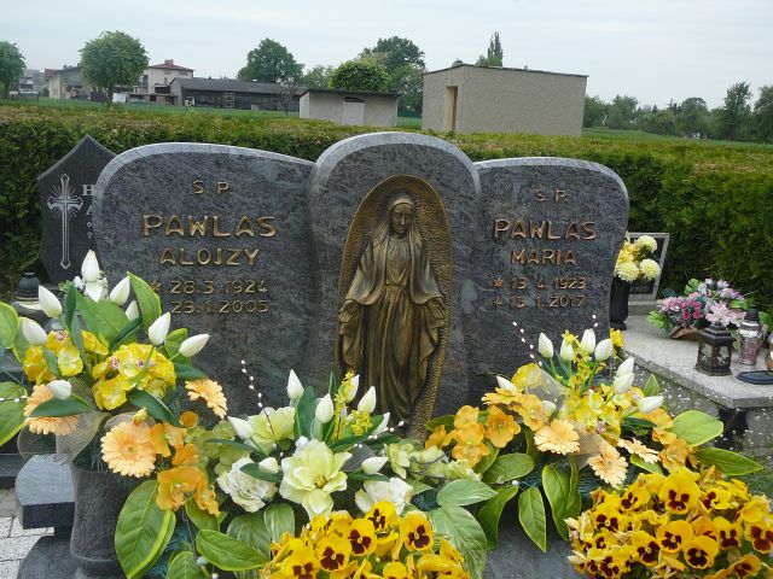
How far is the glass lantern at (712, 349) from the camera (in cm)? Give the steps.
Endpoints: (714, 323), (714, 376)
Real size ≈ 26.9 cm
Size in the image = 376 − 323 = 53 px
Focal length ≈ 870 px
Depth = focal length × real size / size in the image = 870 × 26.9 / 53 = 441.6 cm
